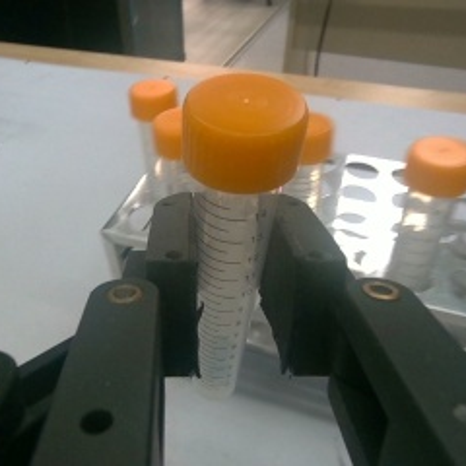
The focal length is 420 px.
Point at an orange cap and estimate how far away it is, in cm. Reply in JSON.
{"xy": [245, 111], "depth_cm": 5.9}
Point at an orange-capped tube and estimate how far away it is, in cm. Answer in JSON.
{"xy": [441, 158], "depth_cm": 12.9}
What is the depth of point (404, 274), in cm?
16.2
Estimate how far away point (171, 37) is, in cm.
199.1
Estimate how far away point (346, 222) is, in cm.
19.4
